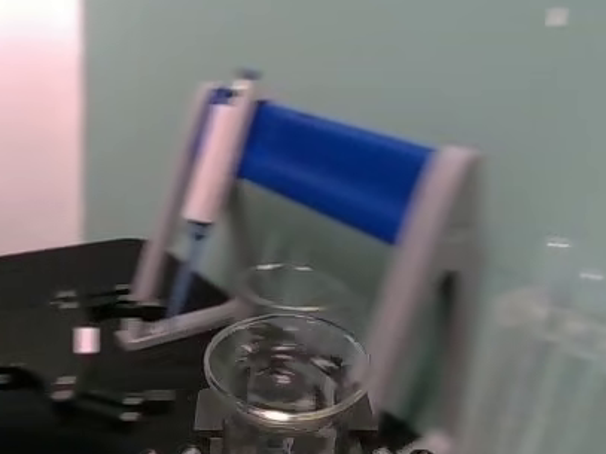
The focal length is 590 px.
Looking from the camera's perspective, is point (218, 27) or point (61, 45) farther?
point (61, 45)

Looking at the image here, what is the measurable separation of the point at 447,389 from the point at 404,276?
5.96 inches

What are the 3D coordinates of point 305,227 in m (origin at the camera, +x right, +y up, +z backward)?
(0.002, 0.000, -0.623)

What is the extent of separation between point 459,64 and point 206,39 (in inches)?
14.51

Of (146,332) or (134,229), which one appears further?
(134,229)

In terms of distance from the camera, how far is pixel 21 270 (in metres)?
0.720

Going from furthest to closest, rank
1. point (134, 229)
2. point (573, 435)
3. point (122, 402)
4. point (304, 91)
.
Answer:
point (134, 229), point (304, 91), point (573, 435), point (122, 402)

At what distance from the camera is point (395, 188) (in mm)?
404

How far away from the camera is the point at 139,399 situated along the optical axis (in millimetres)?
357

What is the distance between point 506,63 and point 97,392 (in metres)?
0.364

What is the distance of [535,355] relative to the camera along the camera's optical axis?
0.453 meters

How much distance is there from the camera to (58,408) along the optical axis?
1.127 ft

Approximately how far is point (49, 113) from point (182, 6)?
15.92 inches

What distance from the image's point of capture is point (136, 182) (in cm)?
91.8

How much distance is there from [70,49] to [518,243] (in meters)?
0.854

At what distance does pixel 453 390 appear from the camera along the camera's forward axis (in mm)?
481

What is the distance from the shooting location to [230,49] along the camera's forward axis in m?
0.690

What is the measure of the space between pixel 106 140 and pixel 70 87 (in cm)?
13.4

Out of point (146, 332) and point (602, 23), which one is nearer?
point (602, 23)

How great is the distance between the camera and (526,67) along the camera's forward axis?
42.9cm

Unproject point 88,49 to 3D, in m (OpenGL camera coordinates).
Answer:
(-0.376, 0.312, -0.998)

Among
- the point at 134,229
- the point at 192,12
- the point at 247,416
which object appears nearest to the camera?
the point at 247,416

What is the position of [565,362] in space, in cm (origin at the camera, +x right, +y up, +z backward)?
(18.7, -9.7, -43.6)
